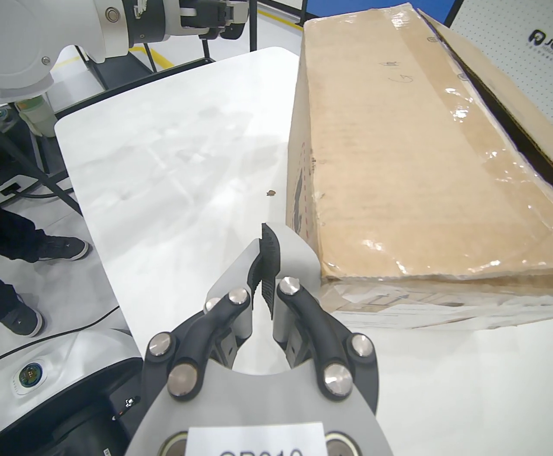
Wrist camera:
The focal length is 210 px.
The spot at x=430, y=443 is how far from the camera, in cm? Around 19 cm
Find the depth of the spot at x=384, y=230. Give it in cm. Around 11 cm
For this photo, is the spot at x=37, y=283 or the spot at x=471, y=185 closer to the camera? The spot at x=471, y=185
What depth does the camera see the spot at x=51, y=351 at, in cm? Around 42 cm
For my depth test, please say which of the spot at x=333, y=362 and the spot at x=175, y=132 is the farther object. The spot at x=175, y=132
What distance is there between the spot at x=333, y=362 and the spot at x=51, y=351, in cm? Around 64 cm
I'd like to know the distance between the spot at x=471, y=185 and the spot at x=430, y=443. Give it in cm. Around 25 cm
